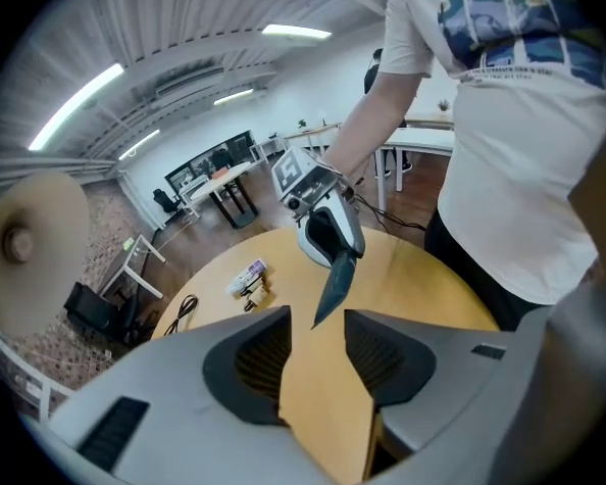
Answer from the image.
Q: Estimate the camera's range to the spot at (347, 270). Use cm.
A: 14.8 centimetres.
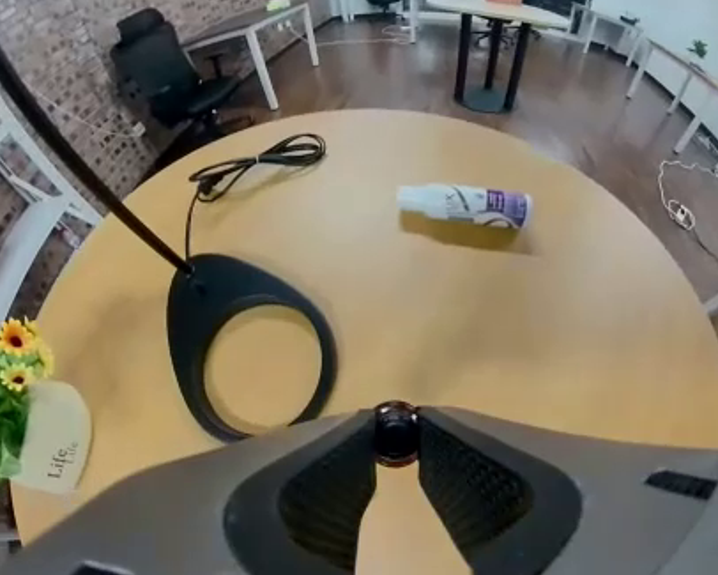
Q: Estimate the camera's range to the spot at (428, 335). Use cm.
A: 22.3 centimetres.
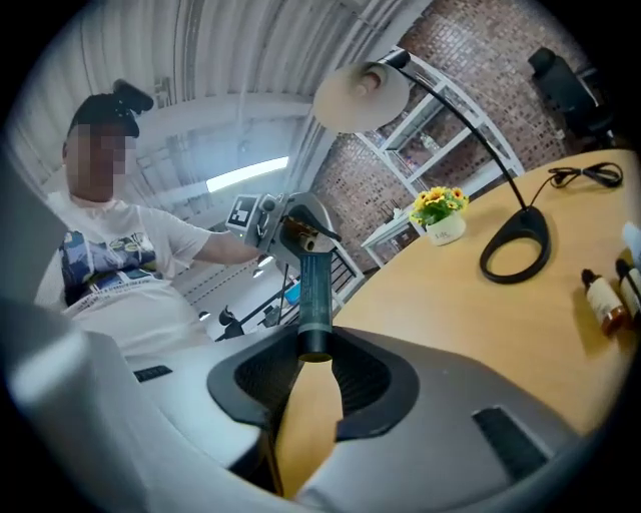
Q: Estimate the camera's range to the spot at (241, 154). Use cm.
A: 204.5 centimetres.
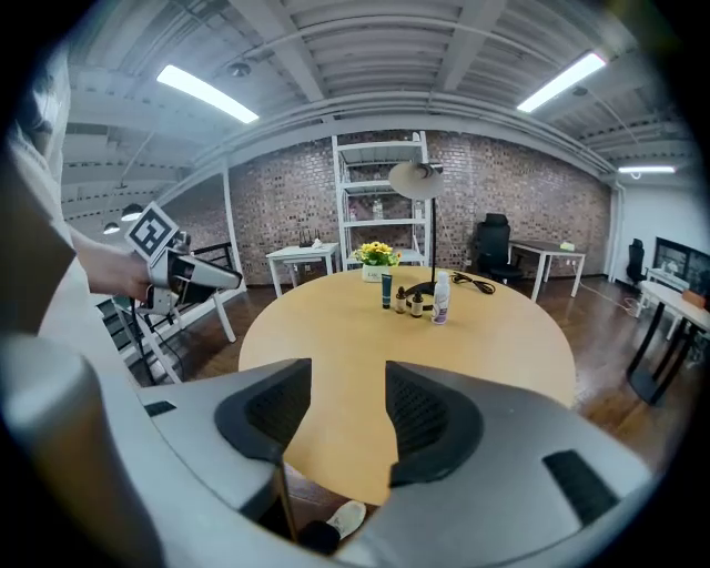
Q: Estimate the camera's range to the spot at (357, 352). Use cm.
A: 35.8 centimetres.
